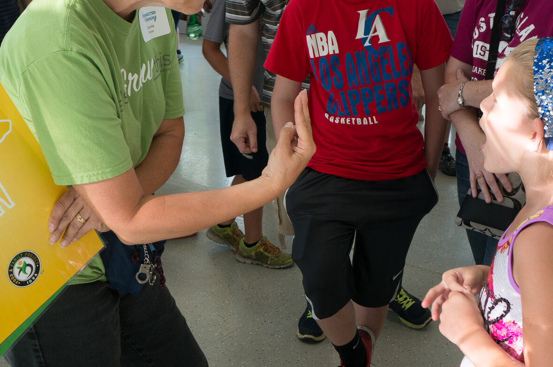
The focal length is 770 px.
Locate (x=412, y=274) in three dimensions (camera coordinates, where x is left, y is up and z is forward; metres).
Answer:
(-0.62, -0.42, 3.51)

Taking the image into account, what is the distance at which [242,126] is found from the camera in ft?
9.57

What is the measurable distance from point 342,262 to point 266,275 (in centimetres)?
128

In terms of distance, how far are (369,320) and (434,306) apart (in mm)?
1292

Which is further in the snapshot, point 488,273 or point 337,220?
point 337,220

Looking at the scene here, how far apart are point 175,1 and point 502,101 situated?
62 centimetres

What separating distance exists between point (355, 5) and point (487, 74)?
44cm

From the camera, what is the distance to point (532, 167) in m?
1.25

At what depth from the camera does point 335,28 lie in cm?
226

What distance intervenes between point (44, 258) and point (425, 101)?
144 centimetres

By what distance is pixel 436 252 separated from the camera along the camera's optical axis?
3.72 meters

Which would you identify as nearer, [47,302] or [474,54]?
[47,302]

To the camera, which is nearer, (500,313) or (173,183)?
(500,313)

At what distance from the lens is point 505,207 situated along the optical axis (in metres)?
1.98

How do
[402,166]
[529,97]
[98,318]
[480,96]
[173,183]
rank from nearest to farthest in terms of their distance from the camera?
[529,97] → [98,318] → [480,96] → [402,166] → [173,183]

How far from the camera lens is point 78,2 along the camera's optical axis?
1.38 metres

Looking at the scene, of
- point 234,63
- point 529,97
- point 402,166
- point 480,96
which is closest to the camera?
point 529,97

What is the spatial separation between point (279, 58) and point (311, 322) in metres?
1.12

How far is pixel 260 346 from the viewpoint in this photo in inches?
116

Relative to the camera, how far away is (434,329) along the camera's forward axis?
120 inches

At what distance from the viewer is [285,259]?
3.62 metres

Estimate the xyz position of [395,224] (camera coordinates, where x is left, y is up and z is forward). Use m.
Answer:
(-0.36, -0.13, 2.35)

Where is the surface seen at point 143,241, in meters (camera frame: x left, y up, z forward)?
(0.24, -0.10, 1.38)
